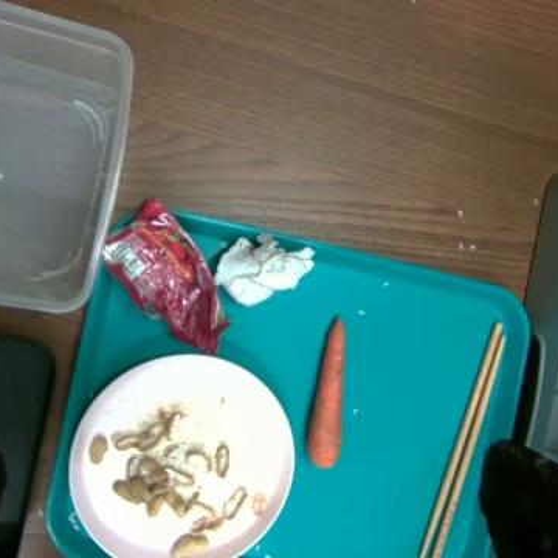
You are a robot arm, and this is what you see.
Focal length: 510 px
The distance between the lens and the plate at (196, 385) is 428mm.
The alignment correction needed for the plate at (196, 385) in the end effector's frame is 40mm to the left and 196mm down.
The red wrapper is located 323mm from the end effector's fingertips.
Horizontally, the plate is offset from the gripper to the left.
